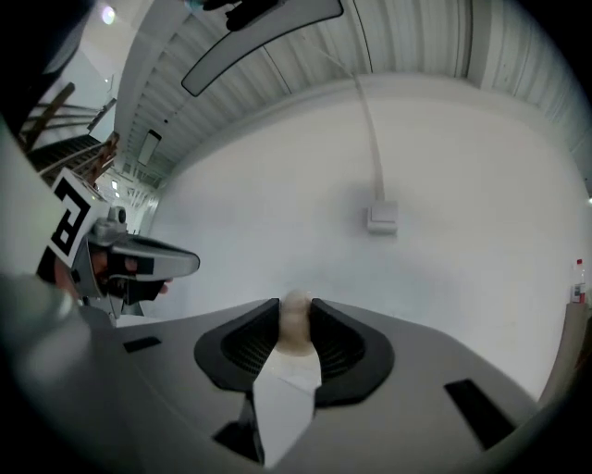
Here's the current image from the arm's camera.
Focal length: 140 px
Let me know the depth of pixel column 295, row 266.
about 0.469 meters

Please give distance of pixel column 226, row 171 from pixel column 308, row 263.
about 0.884 meters

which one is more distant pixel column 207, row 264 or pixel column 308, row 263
pixel column 207, row 264

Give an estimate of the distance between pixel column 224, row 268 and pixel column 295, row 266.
about 0.379 meters

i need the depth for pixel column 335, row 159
about 0.527 meters

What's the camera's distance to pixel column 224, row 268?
about 0.619 meters

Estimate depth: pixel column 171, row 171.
about 2.196 meters

